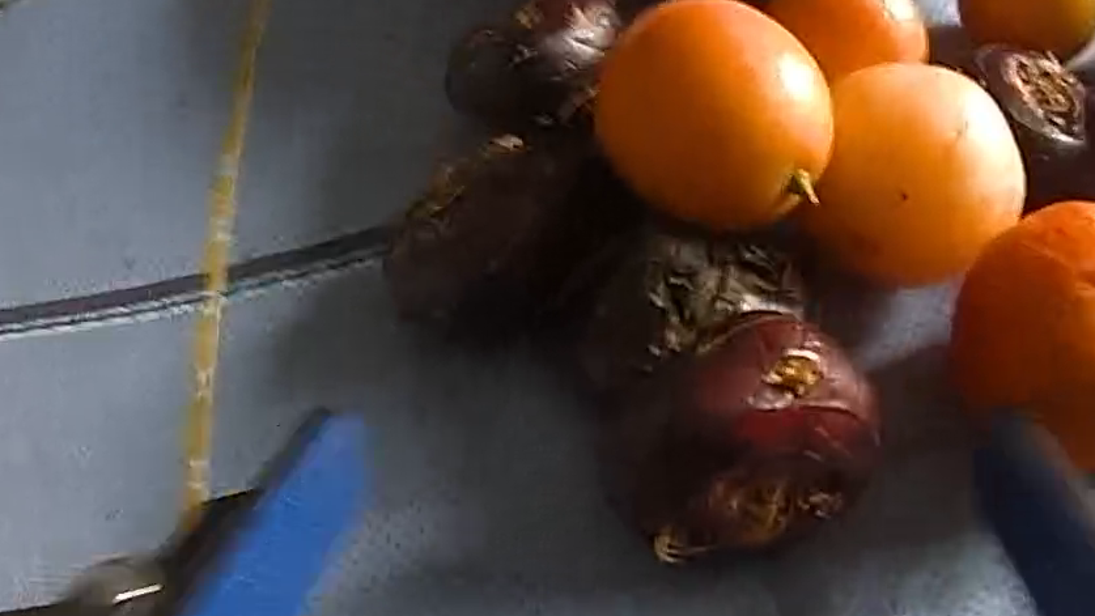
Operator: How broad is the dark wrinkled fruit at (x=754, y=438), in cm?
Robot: Roughly 3.8 cm.
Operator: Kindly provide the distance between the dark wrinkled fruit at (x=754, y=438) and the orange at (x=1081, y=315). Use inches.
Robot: Roughly 2.0 in.
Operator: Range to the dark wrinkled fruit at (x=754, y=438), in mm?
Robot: Roughly 100 mm.
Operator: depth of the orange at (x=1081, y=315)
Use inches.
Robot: Roughly 4.0 in.
